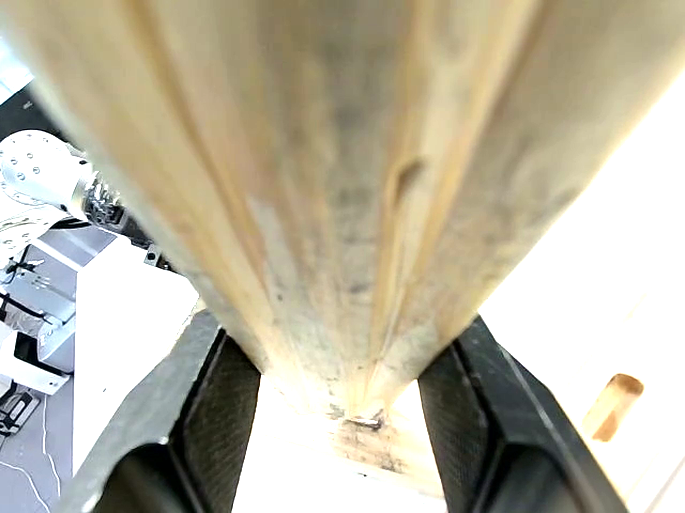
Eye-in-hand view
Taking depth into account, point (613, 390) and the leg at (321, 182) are 6.7 in apart.
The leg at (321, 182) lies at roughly 1.6 in from the camera.
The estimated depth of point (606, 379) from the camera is 5.7 in.
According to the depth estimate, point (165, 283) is 16.8 in from the camera.
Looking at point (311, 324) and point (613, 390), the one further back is point (613, 390).
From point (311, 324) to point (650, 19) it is 2.2 in.
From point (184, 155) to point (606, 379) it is 7.2 in.
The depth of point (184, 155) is 1.5 in.
